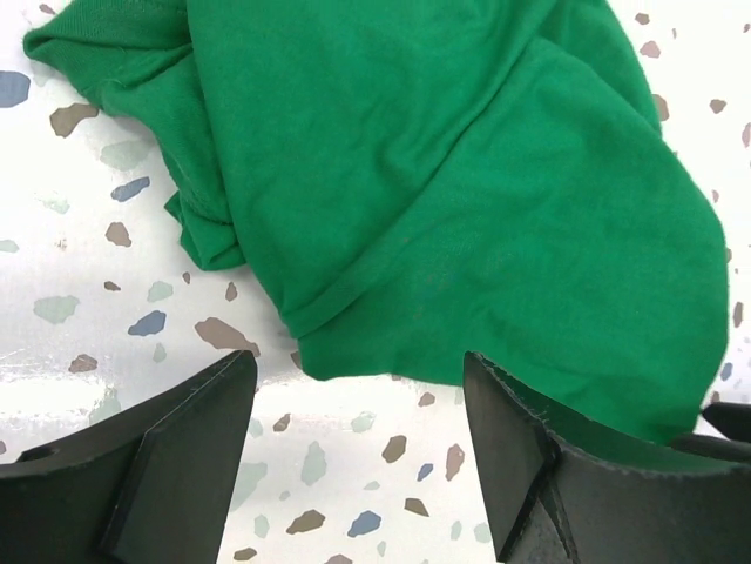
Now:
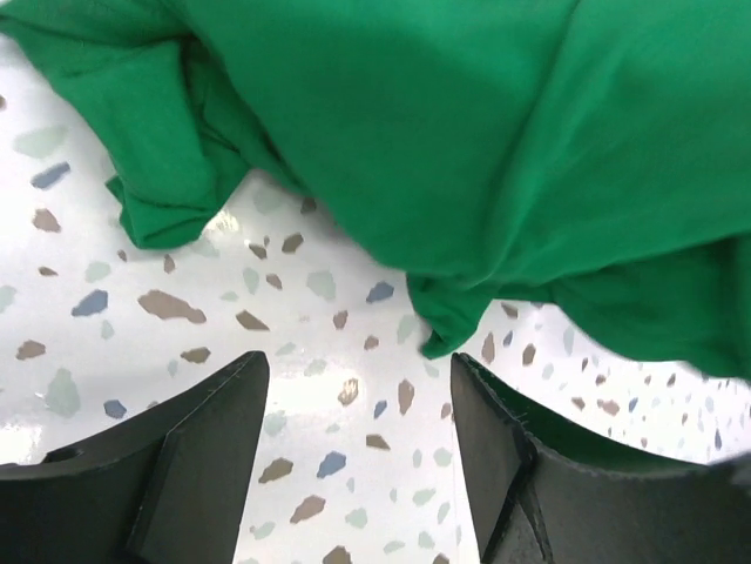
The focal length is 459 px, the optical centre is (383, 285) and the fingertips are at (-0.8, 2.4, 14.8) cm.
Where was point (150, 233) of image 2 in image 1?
[217, 254]
